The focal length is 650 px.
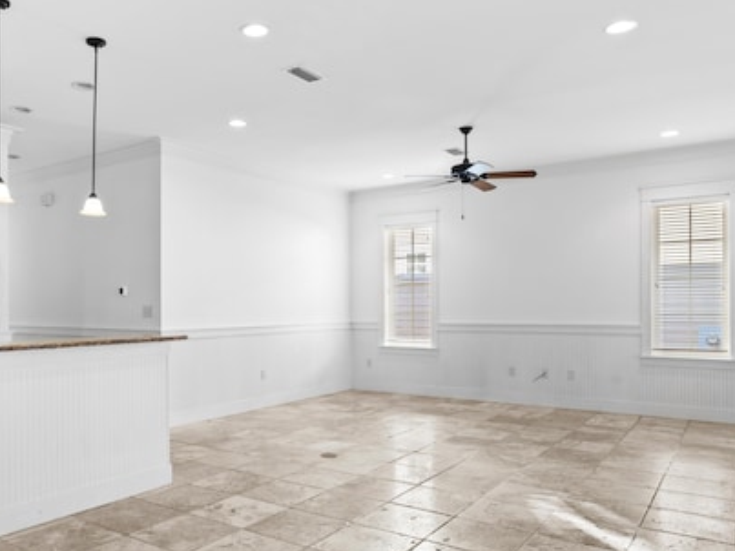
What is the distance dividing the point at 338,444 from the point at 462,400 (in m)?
2.96

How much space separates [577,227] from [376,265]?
2677 mm

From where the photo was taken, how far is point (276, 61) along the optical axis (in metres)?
4.40

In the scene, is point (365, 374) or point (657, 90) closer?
point (657, 90)

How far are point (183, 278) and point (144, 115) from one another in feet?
5.68

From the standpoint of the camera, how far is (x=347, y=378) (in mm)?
9305

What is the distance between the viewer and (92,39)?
388cm

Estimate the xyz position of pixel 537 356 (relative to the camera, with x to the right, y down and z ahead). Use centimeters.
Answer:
(202, 99, 807)

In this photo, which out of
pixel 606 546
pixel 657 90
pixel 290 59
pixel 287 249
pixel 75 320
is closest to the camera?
pixel 606 546

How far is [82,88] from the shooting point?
188 inches

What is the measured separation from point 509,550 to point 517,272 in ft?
17.0

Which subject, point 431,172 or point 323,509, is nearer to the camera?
point 323,509

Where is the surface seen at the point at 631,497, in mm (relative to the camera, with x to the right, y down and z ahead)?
(1689, 1437, 4346)

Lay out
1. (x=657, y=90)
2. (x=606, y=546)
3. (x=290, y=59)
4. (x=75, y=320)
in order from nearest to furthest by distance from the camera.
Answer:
(x=606, y=546), (x=290, y=59), (x=657, y=90), (x=75, y=320)

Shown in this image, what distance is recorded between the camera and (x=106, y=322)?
6.62 m

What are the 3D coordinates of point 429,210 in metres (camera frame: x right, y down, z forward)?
(0.79, -0.85, 8.79)

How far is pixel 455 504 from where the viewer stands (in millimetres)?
4060

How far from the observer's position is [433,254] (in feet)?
28.8

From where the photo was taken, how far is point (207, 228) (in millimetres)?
6847

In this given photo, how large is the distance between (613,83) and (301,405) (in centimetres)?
476

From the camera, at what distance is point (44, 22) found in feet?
11.9

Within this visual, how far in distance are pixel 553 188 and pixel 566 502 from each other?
15.2ft

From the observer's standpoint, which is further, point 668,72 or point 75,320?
point 75,320
